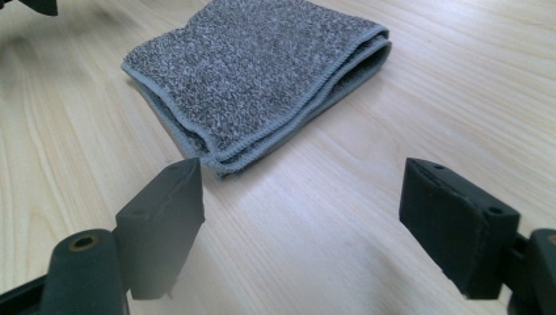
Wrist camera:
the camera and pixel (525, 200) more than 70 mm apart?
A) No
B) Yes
B
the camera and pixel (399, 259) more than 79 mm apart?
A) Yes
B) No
A
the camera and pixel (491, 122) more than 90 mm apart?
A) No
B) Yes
B
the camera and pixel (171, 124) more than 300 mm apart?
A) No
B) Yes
A
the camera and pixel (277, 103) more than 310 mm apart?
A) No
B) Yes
A
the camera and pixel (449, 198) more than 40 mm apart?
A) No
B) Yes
B
